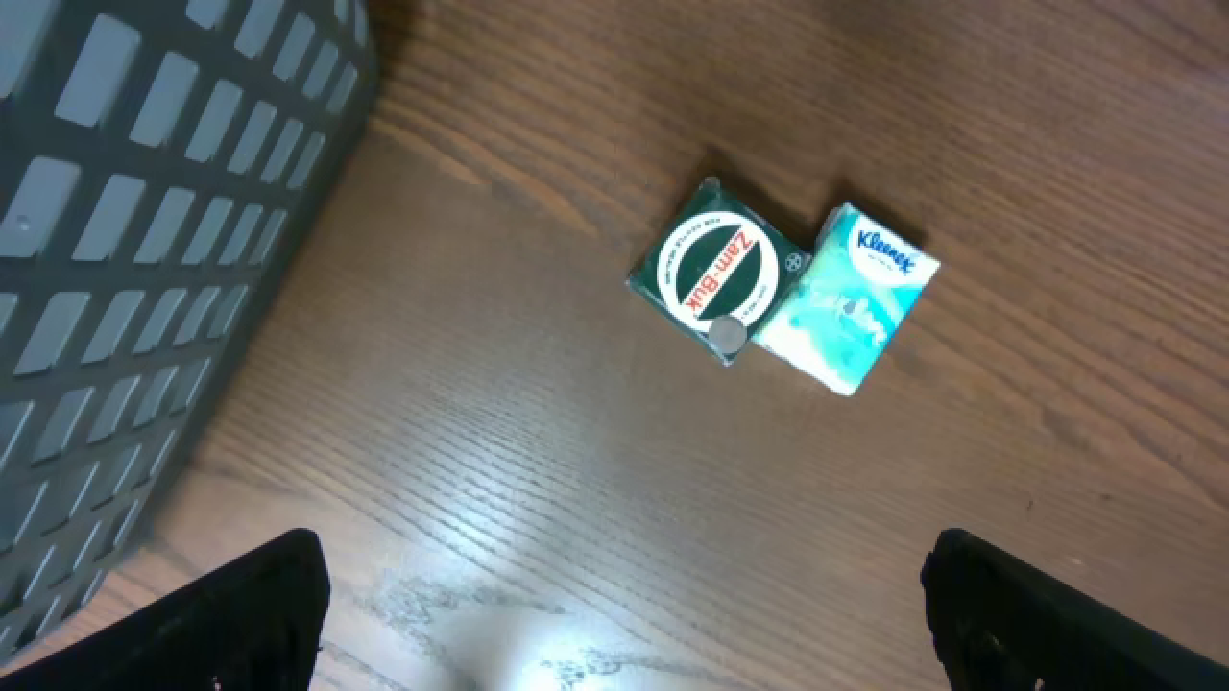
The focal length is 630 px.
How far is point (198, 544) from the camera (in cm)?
32.3
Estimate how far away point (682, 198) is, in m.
0.31
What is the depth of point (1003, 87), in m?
0.30
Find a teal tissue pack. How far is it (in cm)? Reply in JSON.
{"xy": [830, 329], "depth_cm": 28.0}
